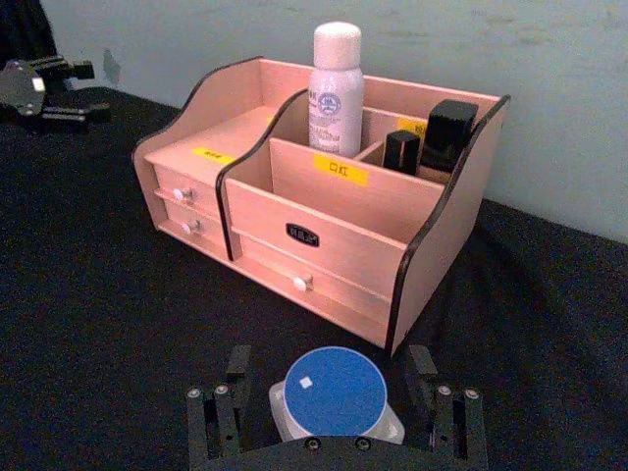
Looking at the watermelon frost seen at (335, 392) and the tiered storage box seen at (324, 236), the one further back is the tiered storage box.
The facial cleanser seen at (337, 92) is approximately 4.3 cm in width.
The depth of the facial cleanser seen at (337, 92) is 29.1 cm.
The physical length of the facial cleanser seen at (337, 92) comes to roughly 9.6 cm.
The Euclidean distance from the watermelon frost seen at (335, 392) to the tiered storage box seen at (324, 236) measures 11.0 cm.
